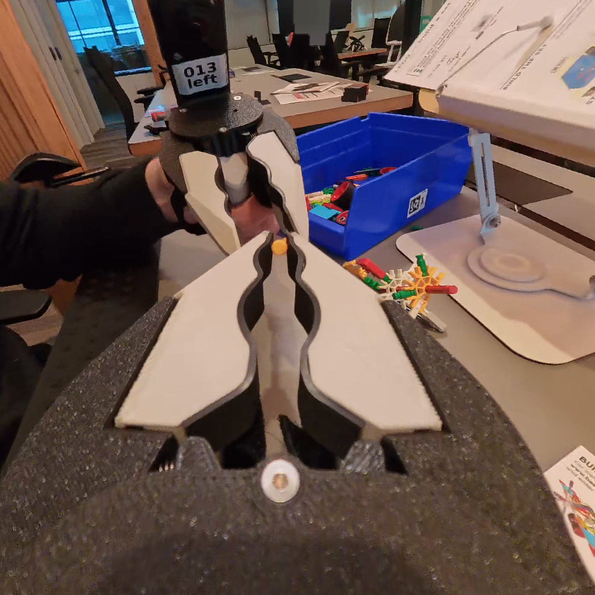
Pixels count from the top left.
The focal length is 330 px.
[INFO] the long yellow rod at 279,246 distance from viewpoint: 136 millimeters.
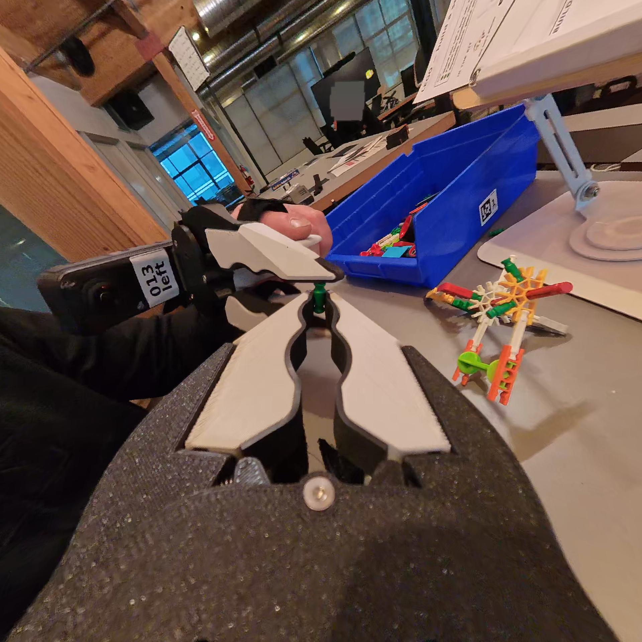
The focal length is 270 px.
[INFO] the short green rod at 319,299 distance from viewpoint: 134 millimeters.
